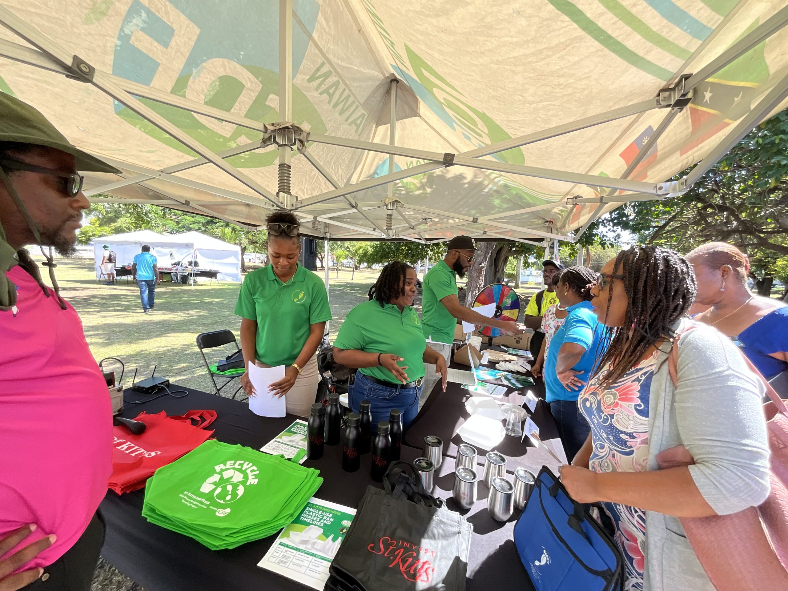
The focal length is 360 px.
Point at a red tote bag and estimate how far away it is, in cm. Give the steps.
Location: (155, 446)
Edges: (110, 477), (215, 411)
Apparent span = √((215 - 110)² + (477 - 411)²) = 124 px
Real span ≈ 43.6 cm
Depth = focal length · real span / apparent span = 360 · 43.6 / 124 = 126.6 cm
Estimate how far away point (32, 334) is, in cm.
80.3
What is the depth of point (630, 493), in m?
0.820
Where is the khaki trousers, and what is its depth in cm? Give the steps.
Location: (302, 389)
Edges: (296, 414), (315, 355)
Apparent span = √((315 - 296)² + (414 - 355)²) = 62 px
Real span ≈ 29.8 cm
Depth = focal length · real span / apparent span = 360 · 29.8 / 62 = 173.0 cm
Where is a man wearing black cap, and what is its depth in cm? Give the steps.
Location: (450, 303)
Edges: (428, 395), (459, 235)
Apparent span = √((459 - 428)² + (395 - 235)²) = 163 px
Real span ≈ 104.6 cm
Depth = focal length · real span / apparent span = 360 · 104.6 / 163 = 231.0 cm
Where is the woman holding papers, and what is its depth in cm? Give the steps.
Location: (284, 317)
Edges: (278, 211), (291, 413)
Apparent span = √((291 - 278)² + (413 - 211)²) = 202 px
Real span ≈ 94.5 cm
Depth = focal length · real span / apparent span = 360 · 94.5 / 202 = 168.4 cm
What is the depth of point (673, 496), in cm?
78.1
